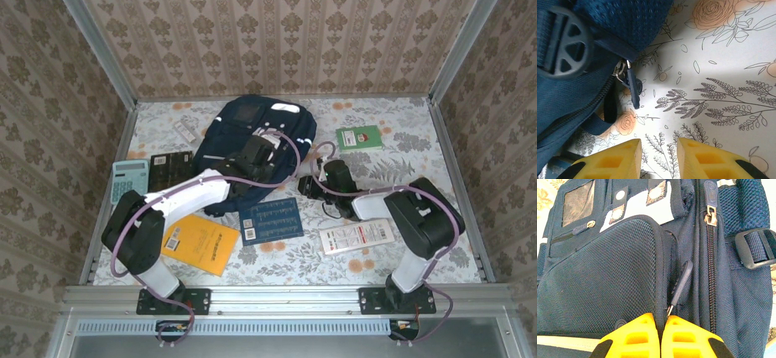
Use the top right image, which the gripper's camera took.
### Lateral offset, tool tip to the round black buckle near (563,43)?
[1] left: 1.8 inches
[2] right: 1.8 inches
1

